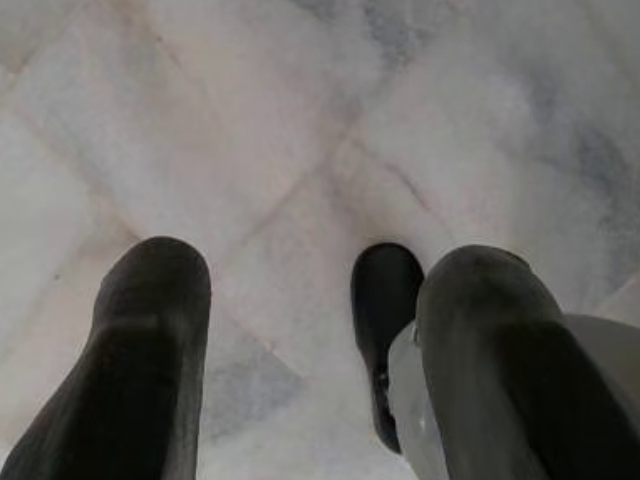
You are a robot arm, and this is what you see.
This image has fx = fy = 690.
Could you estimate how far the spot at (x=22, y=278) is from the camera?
approx. 63.9 cm
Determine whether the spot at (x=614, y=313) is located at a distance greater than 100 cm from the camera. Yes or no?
no
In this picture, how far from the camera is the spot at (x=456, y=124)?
approx. 63.7 cm
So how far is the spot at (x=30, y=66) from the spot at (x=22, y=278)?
approx. 20.5 cm
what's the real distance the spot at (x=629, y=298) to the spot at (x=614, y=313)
approx. 1.9 cm
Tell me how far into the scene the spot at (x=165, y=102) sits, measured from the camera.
approx. 63.4 cm
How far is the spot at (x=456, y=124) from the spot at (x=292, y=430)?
approx. 32.6 cm
